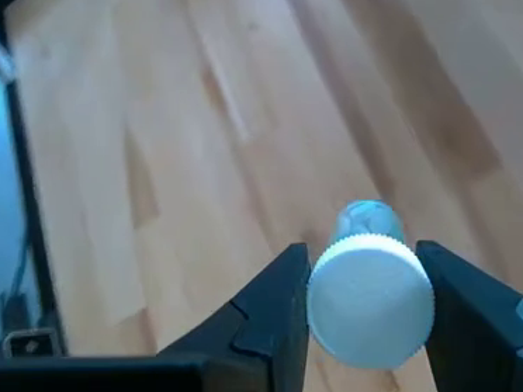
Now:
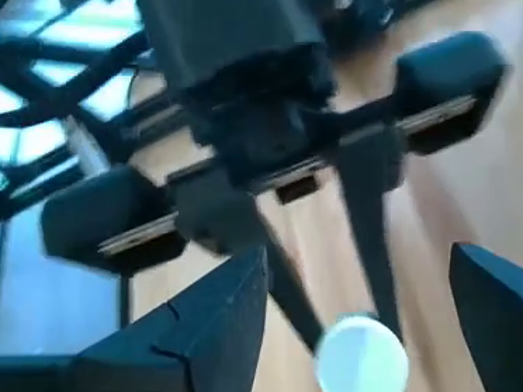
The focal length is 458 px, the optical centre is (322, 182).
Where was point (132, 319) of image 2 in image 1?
[38, 183]
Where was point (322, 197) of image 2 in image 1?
[234, 5]
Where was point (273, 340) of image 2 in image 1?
[197, 168]
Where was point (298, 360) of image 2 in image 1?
[227, 182]
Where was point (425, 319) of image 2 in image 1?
[362, 109]
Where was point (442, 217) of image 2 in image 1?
out of view
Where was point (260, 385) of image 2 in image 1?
[189, 217]
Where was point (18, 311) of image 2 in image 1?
out of view
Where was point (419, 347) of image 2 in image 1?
[358, 139]
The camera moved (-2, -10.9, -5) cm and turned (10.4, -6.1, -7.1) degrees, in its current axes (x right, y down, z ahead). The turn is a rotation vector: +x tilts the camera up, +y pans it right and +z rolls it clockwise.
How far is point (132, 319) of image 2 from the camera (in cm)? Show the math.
Same point in image 1: (38, 183)
Lens distortion: small
With the camera's turn undone = (38, 183) rotated by (-10.4, 6.1, 7.1) degrees = (96, 234)
Parallax in y = 234 - 319 = -85 px
Pixels from centre = 234 - 182 = 52 px
Depth = (focal length · move down - pixels from centre · move ahead) / parallax = (458 · (-10.9) - 52 · (-5)) / (-85) = (-4992.2 - (-260)) / (-85) = -4732.2 / (-85) = 55.7 cm
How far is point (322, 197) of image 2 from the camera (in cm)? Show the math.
Same point in image 1: (234, 5)
Lens distortion: small
With the camera's turn undone = (234, 5) rotated by (-10.4, 6.1, 7.1) degrees = (303, 91)
Parallax in y = 91 - 197 = -106 px
Pixels from centre = 91 - 182 = -91 px
Depth = (focal length · move down - pixels from centre · move ahead) / parallax = (458 · (-10.9) - (-91) · (-5)) / (-106) = (-4992.2 - 455) / (-106) = -5447.2 / (-106) = 51.4 cm
